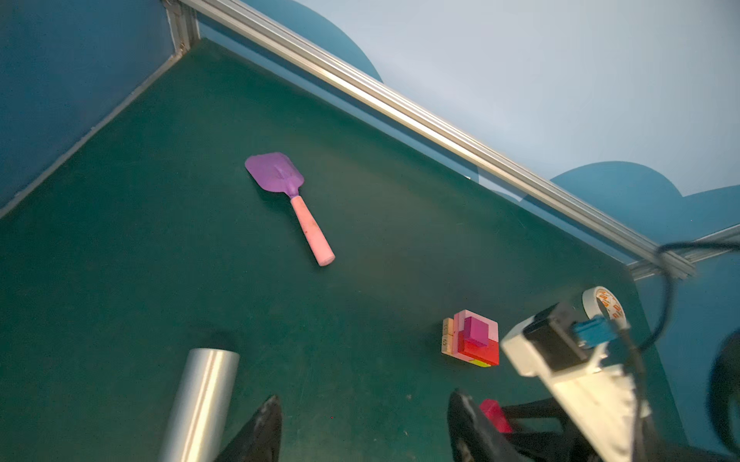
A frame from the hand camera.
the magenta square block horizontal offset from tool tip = 156mm right
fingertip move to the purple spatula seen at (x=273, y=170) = 130mm left, 15mm up, 327mm forward
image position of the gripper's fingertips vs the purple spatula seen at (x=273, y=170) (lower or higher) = lower
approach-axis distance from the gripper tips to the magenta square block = 211mm
